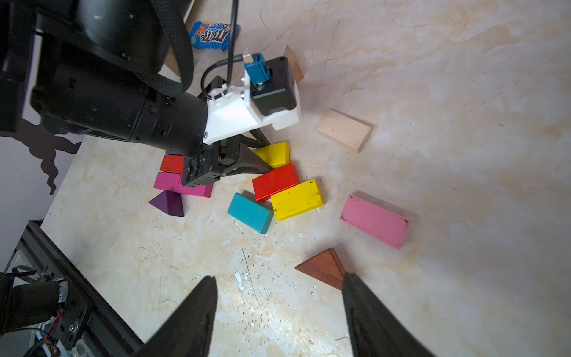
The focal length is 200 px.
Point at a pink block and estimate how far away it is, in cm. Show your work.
Position in the image: (374, 221)
Opposite edges: (369, 234), (381, 207)
Apparent span = √((381 − 369)² + (234 − 207)²) = 30 px
Real span ≈ 3.0 cm
Distance from the camera = focal length × real span ÷ apparent span = 200 × 3.0 ÷ 30 = 20.0 cm
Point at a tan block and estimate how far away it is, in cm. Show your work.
Position in the image: (343, 130)
Opposite edges: (321, 119), (366, 140)
Apparent span = √((366 − 321)² + (140 − 119)²) = 50 px
Real span ≈ 6.2 cm
Distance from the camera = focal length × real span ÷ apparent span = 200 × 6.2 ÷ 50 = 24.8 cm
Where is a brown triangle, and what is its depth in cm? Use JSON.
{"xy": [324, 267], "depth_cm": 20.0}
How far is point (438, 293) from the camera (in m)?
0.18
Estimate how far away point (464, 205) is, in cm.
19.6
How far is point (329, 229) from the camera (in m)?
0.24
